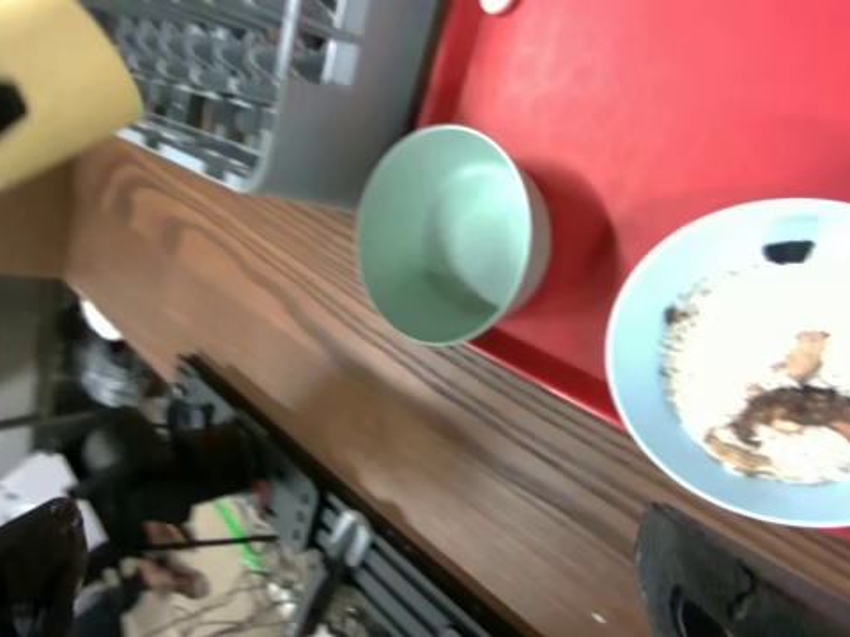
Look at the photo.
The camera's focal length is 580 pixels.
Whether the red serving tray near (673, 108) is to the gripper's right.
yep
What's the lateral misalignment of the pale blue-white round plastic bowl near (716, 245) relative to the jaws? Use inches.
Seen from the wrist camera, the pale blue-white round plastic bowl near (716, 245) is offset from the fingertips by 6.0 inches right.
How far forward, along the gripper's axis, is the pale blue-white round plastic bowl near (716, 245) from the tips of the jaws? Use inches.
The along-axis distance from the fingertips to the pale blue-white round plastic bowl near (716, 245) works out to 6.5 inches.
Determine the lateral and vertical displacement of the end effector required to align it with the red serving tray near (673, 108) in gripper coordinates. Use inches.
The in-plane displacement from the gripper axis to the red serving tray near (673, 108) amounts to 5.8 inches right and 1.9 inches up.
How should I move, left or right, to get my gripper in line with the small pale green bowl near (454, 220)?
To center on the small pale green bowl near (454, 220), the arm must translate right.
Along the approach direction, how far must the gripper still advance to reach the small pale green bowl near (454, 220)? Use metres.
The forward distance from the fingertips along the approach axis to the small pale green bowl near (454, 220) is 0.280 metres.
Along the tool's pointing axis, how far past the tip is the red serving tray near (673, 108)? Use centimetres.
Along the gripper's pointing direction, the red serving tray near (673, 108) lies ahead of the fingertips by 21.6 centimetres.
